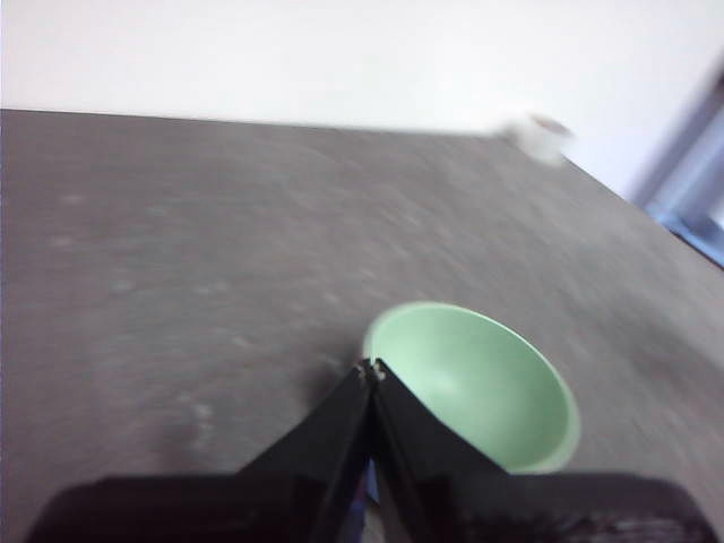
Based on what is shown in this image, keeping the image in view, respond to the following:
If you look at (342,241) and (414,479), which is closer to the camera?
(414,479)

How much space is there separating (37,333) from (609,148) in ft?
4.538

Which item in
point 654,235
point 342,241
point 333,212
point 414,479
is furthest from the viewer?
point 654,235

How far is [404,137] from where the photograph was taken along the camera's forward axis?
984mm

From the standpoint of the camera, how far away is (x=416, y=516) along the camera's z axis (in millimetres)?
75

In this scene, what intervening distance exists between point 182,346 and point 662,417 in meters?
0.497

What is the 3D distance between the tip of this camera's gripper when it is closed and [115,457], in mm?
304

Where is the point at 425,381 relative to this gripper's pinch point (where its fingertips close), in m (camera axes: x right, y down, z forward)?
(0.047, 0.066, 0.300)

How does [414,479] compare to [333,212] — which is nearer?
[414,479]

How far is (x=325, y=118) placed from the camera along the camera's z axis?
2.974ft

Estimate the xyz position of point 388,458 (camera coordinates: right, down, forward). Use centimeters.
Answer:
(0.3, 3.5, 9.7)

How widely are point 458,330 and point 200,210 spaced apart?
0.349m

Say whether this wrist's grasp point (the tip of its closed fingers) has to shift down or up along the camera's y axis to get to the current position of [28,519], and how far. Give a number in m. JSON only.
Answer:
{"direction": "down", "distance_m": 0.125}

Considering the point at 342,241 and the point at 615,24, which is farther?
the point at 615,24

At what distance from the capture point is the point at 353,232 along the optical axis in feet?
2.202

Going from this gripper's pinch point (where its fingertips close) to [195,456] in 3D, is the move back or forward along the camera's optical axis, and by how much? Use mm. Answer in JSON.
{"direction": "forward", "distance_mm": 243}

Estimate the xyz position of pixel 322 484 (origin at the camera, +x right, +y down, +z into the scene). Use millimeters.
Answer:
(-7, 30, 74)

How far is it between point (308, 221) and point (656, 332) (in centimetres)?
48.4

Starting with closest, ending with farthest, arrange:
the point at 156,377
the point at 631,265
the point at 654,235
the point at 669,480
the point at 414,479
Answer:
the point at 414,479 → the point at 156,377 → the point at 669,480 → the point at 631,265 → the point at 654,235

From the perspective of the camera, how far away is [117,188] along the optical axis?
0.598m

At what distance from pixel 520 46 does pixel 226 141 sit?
0.618 meters

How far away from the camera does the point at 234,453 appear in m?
0.387

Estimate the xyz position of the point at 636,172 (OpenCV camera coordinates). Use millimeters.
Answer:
(782, -294, 1521)

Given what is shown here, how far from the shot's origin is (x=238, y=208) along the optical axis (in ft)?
2.089

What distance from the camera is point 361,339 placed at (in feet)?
1.706

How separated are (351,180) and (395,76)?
0.263 m

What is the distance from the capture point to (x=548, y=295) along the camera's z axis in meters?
0.685
